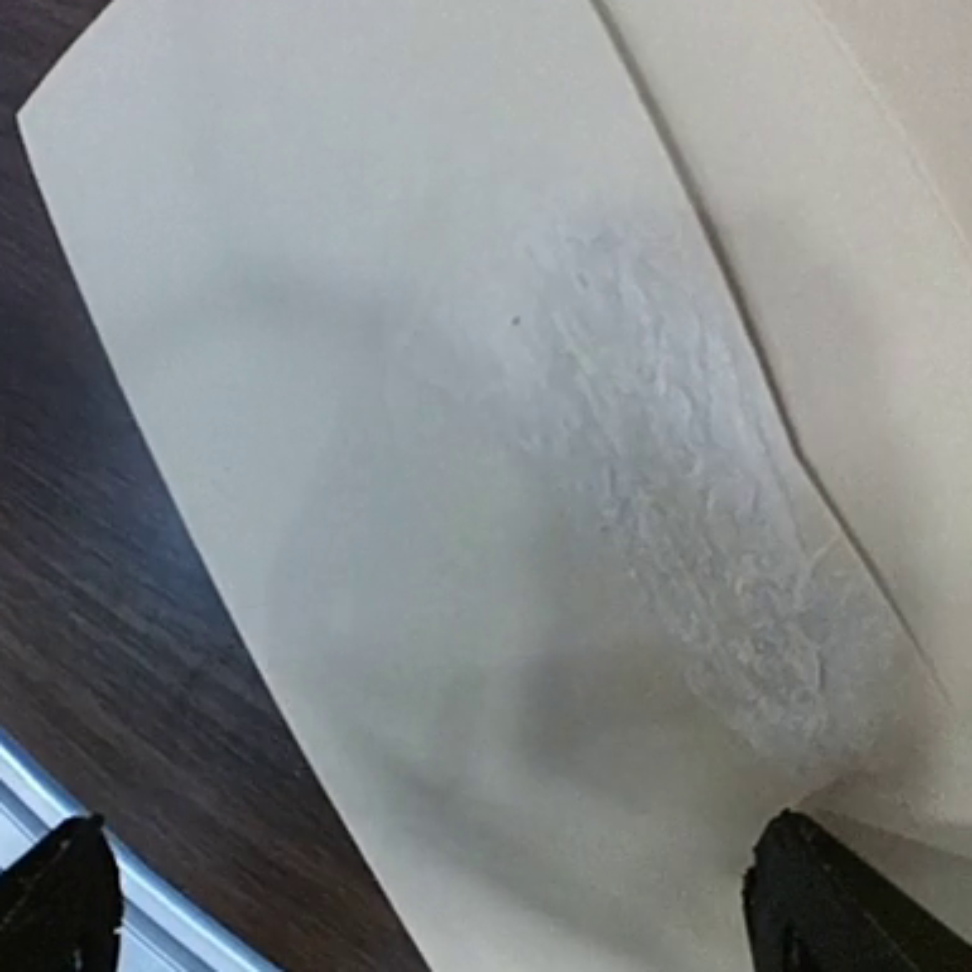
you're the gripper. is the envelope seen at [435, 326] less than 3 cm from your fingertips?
no
